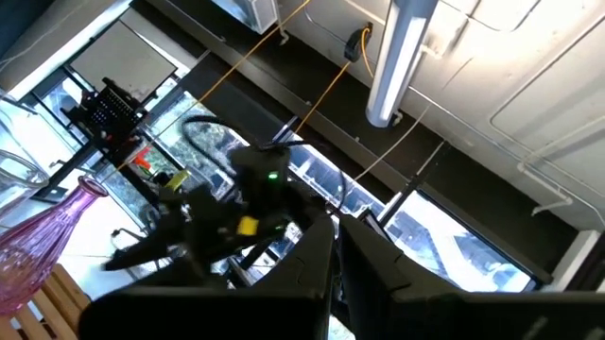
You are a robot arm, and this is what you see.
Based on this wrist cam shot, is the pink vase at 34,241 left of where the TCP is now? yep
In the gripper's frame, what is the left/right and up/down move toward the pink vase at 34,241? 296 millimetres to the left; 121 millimetres down.
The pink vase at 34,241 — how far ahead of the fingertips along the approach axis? 177 millimetres.
